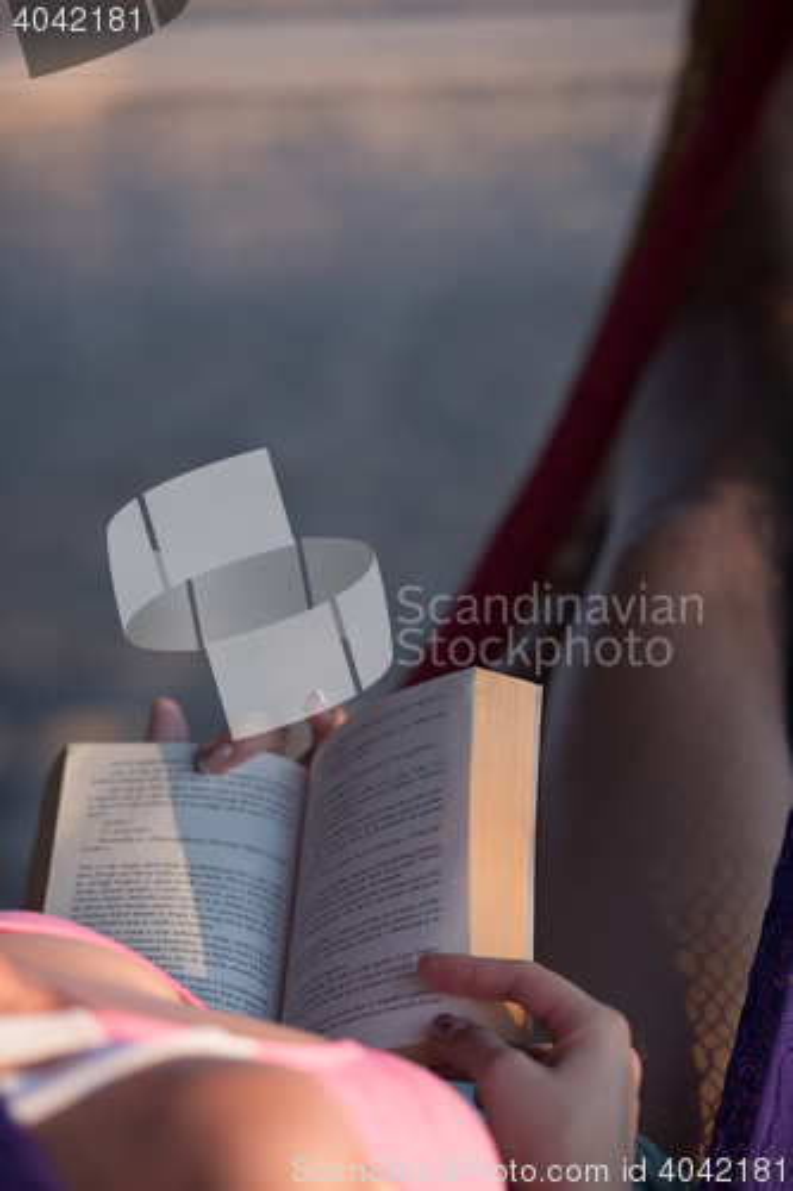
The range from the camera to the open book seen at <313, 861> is 87.0 centimetres.
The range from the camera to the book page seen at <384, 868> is 82.3 centimetres.
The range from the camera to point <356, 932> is 81.3 centimetres.
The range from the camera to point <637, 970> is 89.9 centimetres.
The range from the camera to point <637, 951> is 90.6 centimetres.
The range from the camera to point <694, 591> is 109.7 centimetres.
